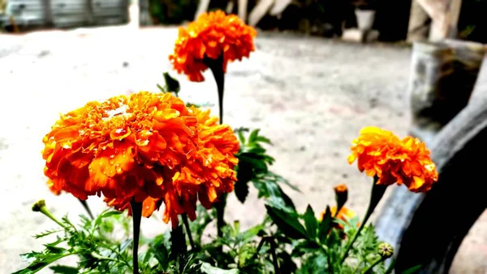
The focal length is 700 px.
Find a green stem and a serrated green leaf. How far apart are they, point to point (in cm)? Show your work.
Green stem: pixel (368, 213), depth ≈ 41.2 cm
Serrated green leaf: pixel (286, 223), depth ≈ 42.4 cm
Gap in the image plane ≈ 4.8 cm
Depth gap = 42.4 − 41.2 = 1.2 cm
Total distance = √(gap in the image plane² + depth gap²) = √(4.8² + 1.2²) = 4.9 cm
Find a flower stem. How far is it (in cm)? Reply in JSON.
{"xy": [221, 88], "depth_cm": 46.7}
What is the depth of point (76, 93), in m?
0.44
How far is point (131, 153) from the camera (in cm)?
30.1
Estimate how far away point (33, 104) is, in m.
0.41
